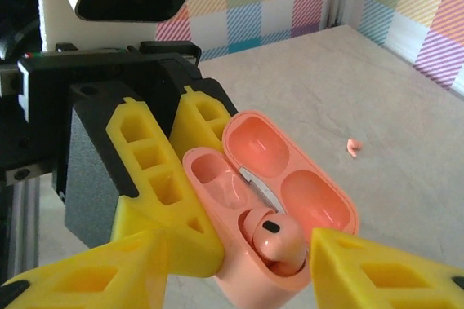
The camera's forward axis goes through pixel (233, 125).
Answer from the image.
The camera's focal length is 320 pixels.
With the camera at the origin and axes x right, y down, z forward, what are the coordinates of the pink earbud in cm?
1.3, 3.3, 9.5
